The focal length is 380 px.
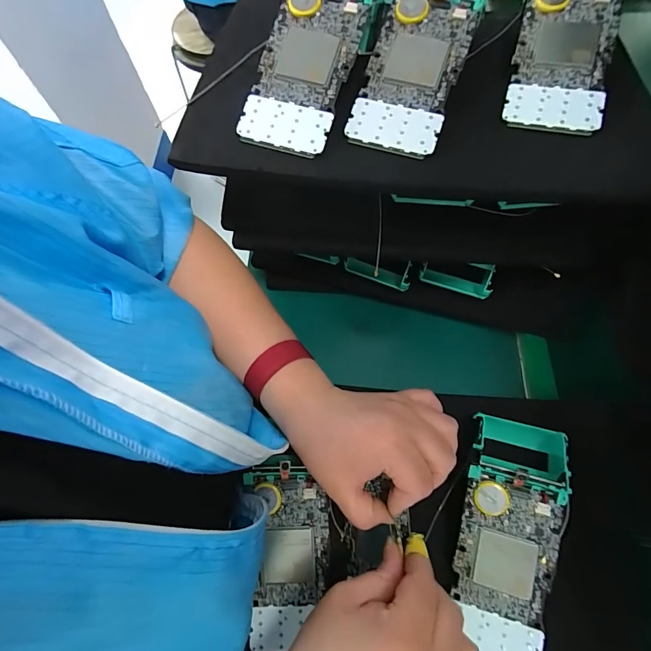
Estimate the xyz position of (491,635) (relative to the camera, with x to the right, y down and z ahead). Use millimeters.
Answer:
(123, 232, 284)

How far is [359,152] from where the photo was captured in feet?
0.911

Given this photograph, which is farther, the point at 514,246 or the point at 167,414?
the point at 514,246

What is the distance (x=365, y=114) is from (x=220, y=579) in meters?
0.309

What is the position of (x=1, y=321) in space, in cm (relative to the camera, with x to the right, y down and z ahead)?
(-13.8, -0.1, 15.9)

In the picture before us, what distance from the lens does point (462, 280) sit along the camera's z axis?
39.9 cm

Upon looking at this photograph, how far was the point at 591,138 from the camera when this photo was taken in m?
0.273

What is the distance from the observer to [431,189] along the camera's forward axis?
0.265 metres

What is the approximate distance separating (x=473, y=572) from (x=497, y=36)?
44.7 centimetres

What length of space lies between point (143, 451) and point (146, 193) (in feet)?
0.604

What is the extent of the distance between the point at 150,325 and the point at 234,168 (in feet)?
0.410

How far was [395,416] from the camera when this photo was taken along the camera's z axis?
26.3 cm

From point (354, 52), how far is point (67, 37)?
4.504 feet

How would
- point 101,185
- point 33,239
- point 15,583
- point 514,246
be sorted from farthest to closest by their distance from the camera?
1. point 514,246
2. point 101,185
3. point 33,239
4. point 15,583

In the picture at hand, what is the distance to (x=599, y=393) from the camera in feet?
1.145

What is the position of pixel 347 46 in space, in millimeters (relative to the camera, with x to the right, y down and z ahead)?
(16, -205, 281)

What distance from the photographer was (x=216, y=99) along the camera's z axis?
0.293 metres

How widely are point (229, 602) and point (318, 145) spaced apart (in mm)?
288

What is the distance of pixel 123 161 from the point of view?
0.902 ft

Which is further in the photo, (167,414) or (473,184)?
(473,184)

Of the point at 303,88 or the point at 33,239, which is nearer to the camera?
the point at 33,239

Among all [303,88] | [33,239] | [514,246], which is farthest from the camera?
[514,246]

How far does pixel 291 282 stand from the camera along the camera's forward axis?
0.430 meters
